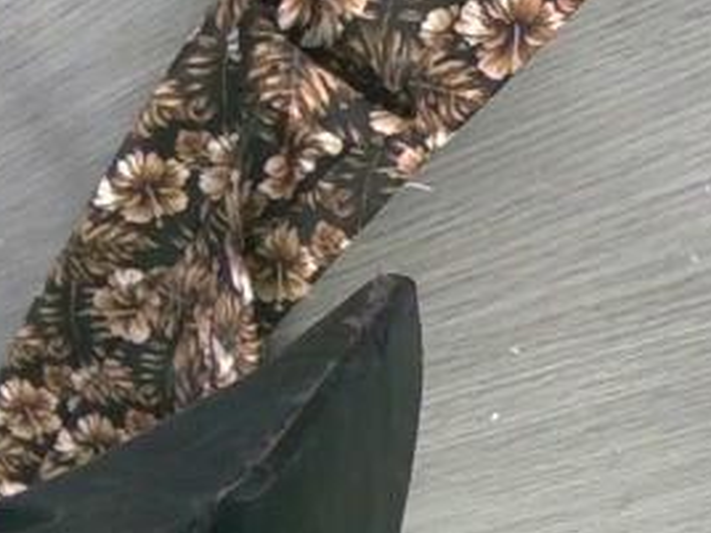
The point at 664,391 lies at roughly 28.6 centimetres from the camera.
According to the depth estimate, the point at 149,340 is 34.0 centimetres from the camera.
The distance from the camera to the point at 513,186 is 27.2 centimetres.
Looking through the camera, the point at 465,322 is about 29.9 centimetres away.
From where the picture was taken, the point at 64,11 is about 29.6 centimetres away.
